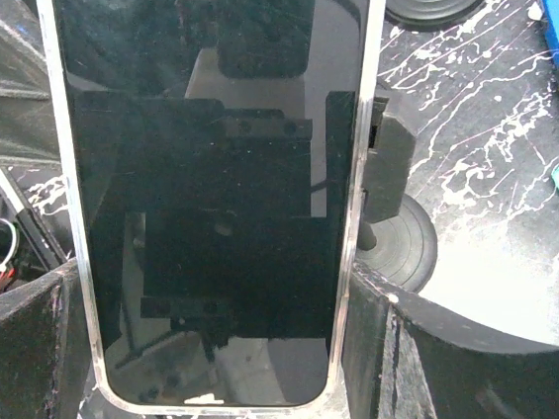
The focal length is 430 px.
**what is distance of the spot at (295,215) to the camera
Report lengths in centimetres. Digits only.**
10.9

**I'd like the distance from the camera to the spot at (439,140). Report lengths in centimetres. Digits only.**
40.3

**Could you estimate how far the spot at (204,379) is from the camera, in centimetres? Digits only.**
12.7

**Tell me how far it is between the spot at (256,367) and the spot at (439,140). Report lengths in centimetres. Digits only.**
33.4

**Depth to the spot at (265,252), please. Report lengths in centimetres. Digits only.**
11.2

